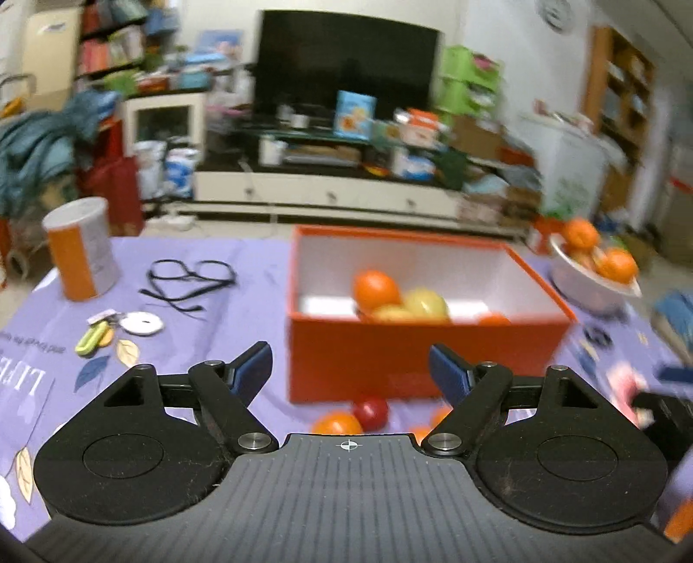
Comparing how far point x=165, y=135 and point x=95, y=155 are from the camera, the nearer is point x=95, y=155.
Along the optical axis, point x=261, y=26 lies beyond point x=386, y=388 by 41.3 inches.
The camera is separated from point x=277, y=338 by 13.8 inches.
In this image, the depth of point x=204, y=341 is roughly 12.7 inches.
